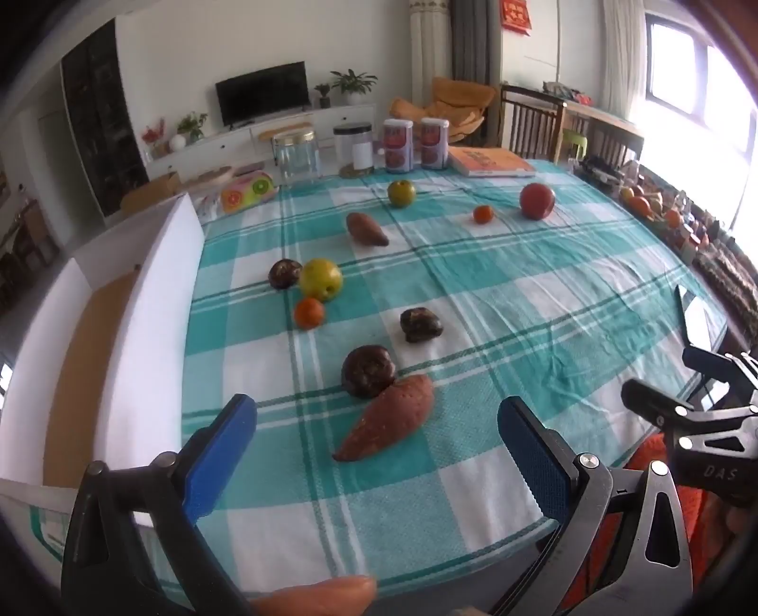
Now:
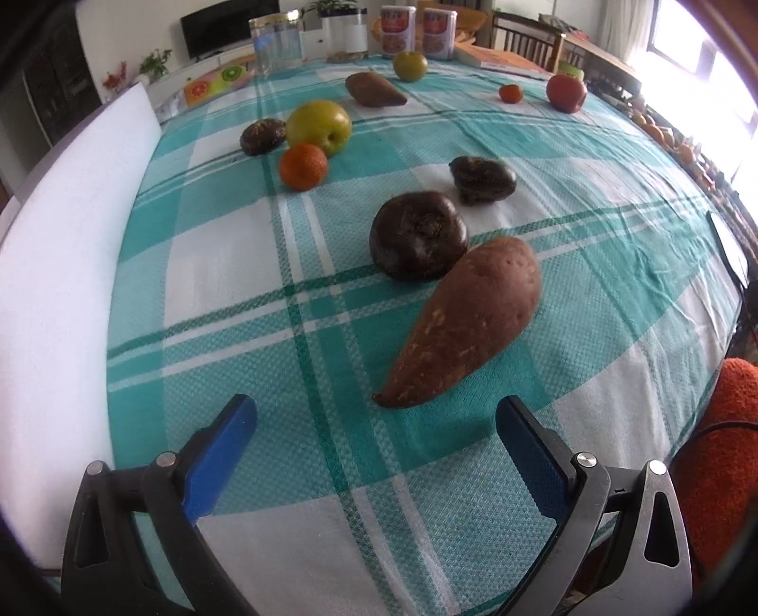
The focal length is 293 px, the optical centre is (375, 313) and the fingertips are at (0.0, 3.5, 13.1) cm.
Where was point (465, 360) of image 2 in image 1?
[375, 442]
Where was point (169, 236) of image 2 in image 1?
[222, 345]
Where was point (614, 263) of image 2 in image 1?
[521, 376]
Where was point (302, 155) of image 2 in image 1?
[307, 309]
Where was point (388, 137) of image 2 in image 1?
[369, 281]
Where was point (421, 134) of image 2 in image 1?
[394, 277]
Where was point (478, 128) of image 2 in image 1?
[442, 264]
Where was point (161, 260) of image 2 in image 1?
[218, 363]
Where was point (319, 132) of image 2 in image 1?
[319, 287]
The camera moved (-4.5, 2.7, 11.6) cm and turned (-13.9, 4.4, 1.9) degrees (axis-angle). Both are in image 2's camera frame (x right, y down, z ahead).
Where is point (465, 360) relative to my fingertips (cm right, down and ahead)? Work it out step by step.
Match in image 1: (375, 442)
Lens distortion: small
With the camera's turn undone = (375, 442) rotated by (13.9, -4.4, -1.9) degrees = (356, 364)
Disparity in x = 356 − 465 = -109 px
Pixels from centre = 356 − 375 = -19 px
Depth = (focal length × move right − pixels from centre × move ahead) ÷ disparity = (293 × (-4.5) − (-19) × 11.6) ÷ (-109) = (-1318.5 − (-220.4)) ÷ (-109) = -1098.1 ÷ (-109) = 10.1 cm
Right of the camera ≈ 3.3 cm
Down from the camera ≈ 1.7 cm
From the fingertips = (right, down, depth) − fingertips = (3.3, 1.7, 10.1) − (0.0, 3.5, 13.1) = (3.3, -1.8, -3.0) cm
Is that point where the fingertips would close? no
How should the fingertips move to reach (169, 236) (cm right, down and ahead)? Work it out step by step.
Match in image 1: (222, 345)
Lens distortion: too large to triangulate
Estimated depth ≈ 16.6 cm
Right of the camera ≈ -14.7 cm
Down from the camera ≈ -5.5 cm
From the fingertips = (right, down, depth) − fingertips = (-14.7, -5.5, 16.6) − (0.0, 3.5, 13.1) = (-14.7, -9.0, 3.5) cm
Is that point where the fingertips would close? no
